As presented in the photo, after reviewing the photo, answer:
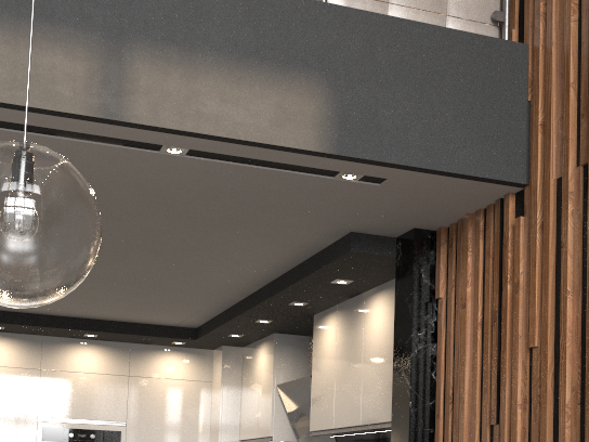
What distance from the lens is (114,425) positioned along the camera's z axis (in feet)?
25.7

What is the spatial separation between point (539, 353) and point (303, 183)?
1.21 metres

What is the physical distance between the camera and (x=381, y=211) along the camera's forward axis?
4.49 metres

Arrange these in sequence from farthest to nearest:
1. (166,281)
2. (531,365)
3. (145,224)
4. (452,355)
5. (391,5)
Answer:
(166,281) > (145,224) > (452,355) > (391,5) > (531,365)

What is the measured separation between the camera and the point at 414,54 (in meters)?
4.01

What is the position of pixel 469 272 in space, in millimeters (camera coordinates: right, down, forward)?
(799, 237, 4391)

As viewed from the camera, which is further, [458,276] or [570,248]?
[458,276]

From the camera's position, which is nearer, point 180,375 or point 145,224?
point 145,224

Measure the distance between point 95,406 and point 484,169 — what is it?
4872mm

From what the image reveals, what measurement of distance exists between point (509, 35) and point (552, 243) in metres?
0.99

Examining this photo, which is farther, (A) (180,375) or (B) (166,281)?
(A) (180,375)

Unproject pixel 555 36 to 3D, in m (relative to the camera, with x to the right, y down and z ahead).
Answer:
(1.05, -0.72, 4.05)

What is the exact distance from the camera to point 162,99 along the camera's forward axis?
11.8 feet

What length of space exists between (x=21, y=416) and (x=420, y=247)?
14.2ft

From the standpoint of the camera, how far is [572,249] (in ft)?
12.1

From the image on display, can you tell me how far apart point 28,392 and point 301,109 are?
484cm

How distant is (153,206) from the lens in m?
4.53

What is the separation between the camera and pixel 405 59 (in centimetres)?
400

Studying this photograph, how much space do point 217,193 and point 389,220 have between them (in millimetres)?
865

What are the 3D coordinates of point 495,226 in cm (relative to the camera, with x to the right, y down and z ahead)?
(88, 3, 424)

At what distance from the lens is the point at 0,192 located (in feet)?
4.24

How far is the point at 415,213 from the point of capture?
14.8 feet

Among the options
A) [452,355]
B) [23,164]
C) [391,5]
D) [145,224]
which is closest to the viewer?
[23,164]
